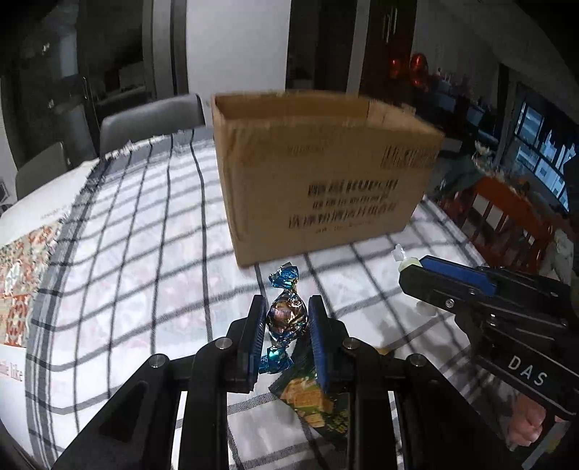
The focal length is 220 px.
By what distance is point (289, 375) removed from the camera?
0.507 ft

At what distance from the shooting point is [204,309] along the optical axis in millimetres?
201

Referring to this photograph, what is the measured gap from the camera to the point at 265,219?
191mm

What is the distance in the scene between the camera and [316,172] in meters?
0.17

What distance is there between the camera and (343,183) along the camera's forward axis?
0.19 metres

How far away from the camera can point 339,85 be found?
2233mm

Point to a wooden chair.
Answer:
[507, 213]

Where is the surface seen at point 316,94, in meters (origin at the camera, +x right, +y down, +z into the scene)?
(0.040, -0.204, 0.246)

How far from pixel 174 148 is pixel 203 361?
1.749 ft

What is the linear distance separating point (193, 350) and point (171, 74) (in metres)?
1.47

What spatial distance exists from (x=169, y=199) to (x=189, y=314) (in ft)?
0.68

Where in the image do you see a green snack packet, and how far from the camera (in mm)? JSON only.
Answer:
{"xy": [311, 401], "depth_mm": 137}

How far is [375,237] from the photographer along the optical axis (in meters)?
0.28

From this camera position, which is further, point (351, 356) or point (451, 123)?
point (451, 123)

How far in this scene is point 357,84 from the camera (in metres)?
1.92

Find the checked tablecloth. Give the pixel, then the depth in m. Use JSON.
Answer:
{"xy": [145, 252], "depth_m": 0.241}

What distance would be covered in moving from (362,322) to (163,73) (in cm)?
159.6

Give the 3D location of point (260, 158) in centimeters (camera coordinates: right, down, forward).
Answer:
(-1.8, -6.1, 14.5)

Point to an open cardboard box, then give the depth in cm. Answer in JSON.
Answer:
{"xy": [318, 169], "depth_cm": 16.8}

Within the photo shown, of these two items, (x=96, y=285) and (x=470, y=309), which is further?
(x=96, y=285)

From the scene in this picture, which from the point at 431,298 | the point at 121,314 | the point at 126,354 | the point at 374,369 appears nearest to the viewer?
the point at 374,369
